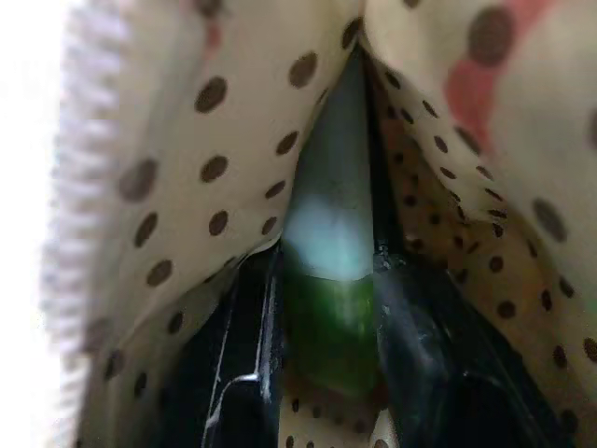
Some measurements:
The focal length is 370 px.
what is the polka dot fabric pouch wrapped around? it's around a green and pale, marker-like object and the black gripper fingers.
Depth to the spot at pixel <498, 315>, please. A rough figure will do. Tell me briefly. Roughly 3 inches.
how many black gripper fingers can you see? two
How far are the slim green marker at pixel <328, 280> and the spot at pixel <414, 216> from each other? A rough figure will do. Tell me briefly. 1 inch or so.
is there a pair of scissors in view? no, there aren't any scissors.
